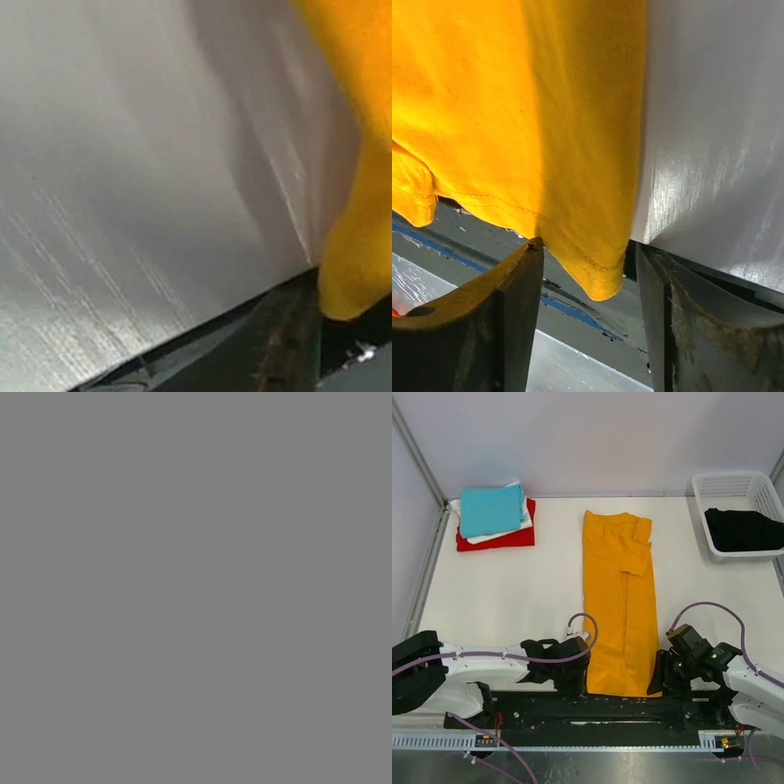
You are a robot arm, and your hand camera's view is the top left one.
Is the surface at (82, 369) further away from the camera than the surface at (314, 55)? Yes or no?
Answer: Yes.
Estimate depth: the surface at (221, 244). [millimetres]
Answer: 133
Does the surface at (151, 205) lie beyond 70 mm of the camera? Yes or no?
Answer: Yes.
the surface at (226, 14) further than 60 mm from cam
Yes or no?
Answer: Yes.
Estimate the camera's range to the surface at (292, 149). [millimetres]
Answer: 126
